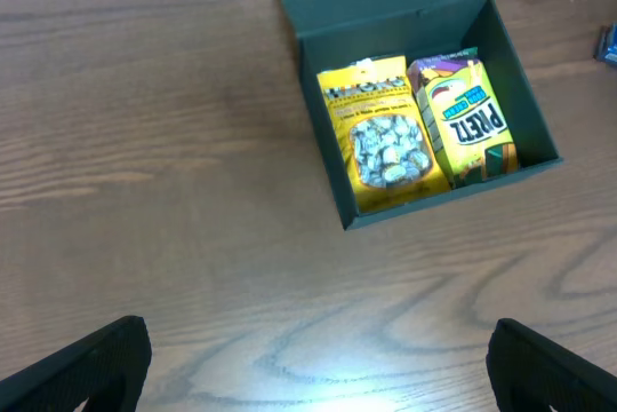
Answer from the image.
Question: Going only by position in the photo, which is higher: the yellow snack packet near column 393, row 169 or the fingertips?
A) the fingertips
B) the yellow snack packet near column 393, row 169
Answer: B) the yellow snack packet near column 393, row 169

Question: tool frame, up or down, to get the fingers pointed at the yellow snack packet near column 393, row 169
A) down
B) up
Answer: A) down

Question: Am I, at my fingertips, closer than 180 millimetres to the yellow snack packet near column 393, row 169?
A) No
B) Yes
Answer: A) No

